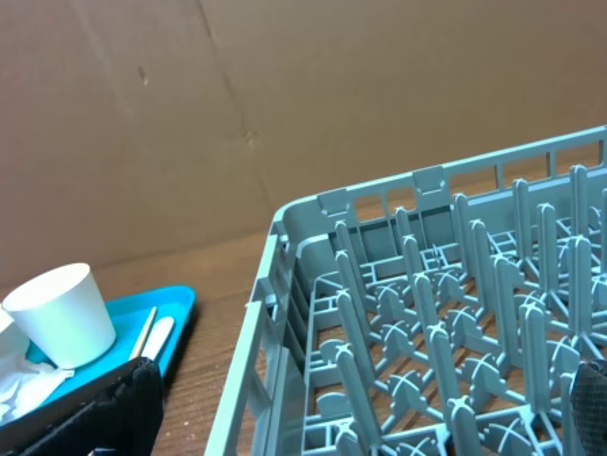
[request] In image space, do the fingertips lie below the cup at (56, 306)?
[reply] yes
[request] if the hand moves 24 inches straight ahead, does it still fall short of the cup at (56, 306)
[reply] no
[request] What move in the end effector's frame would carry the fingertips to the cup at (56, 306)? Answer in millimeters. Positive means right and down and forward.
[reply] (-283, 163, 253)
